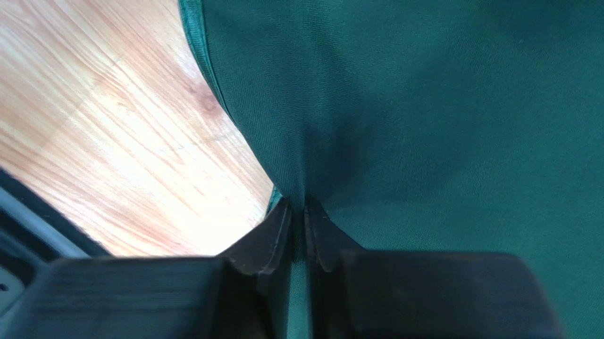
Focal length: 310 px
depth to the bright green garment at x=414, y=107: 13.0 cm
required lateral move for the bright green garment: right
